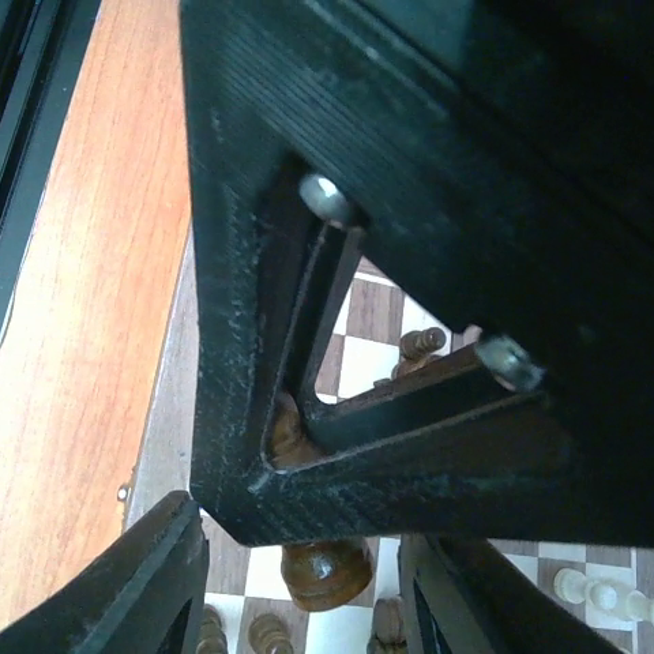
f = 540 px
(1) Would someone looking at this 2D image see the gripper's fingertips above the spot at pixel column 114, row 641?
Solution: Yes.
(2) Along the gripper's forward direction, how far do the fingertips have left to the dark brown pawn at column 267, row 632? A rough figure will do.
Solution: ~7 cm.
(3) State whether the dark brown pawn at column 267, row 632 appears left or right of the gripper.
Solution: Left.
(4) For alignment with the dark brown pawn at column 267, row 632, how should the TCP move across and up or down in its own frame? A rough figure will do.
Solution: 1 cm to the left / 13 cm down.
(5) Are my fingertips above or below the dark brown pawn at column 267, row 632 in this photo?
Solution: Above.
